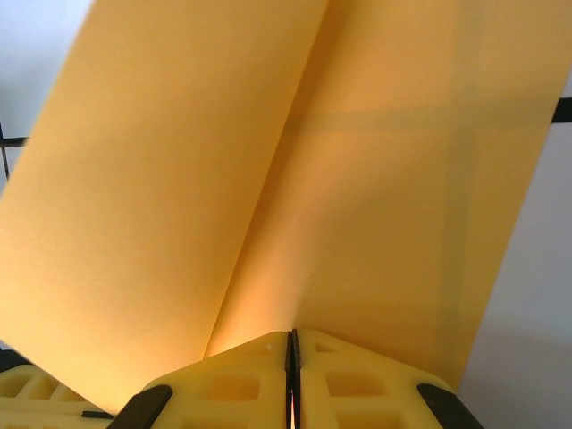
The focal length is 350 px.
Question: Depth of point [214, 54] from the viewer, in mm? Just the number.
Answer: 64

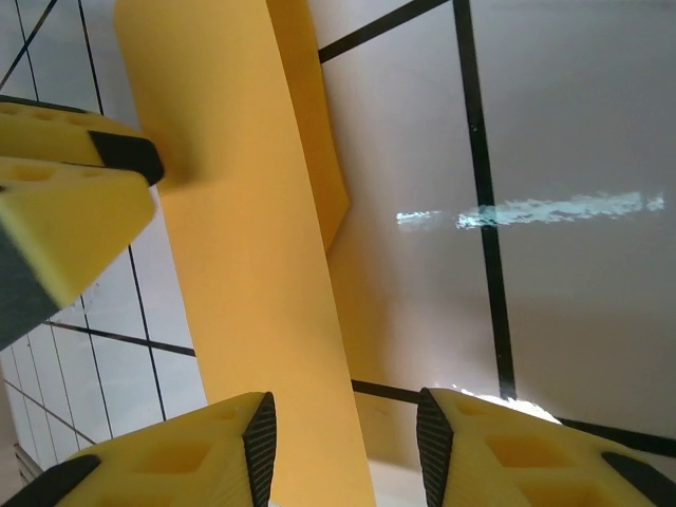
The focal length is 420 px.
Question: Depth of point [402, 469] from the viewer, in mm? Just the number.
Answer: 127

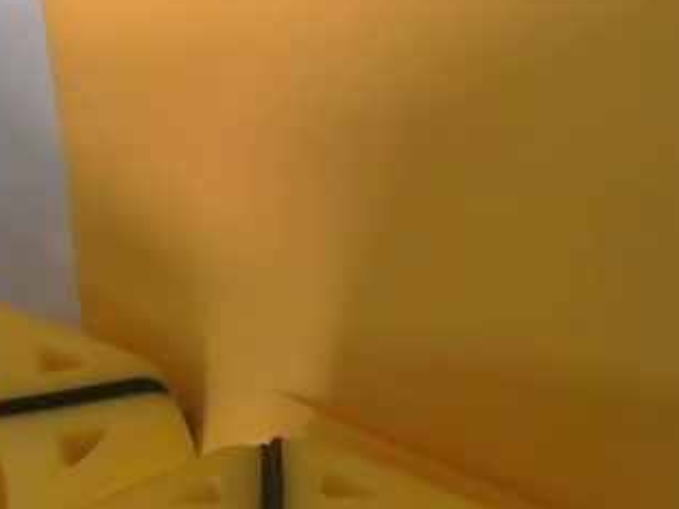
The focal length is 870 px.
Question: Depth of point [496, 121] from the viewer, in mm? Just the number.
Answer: 81

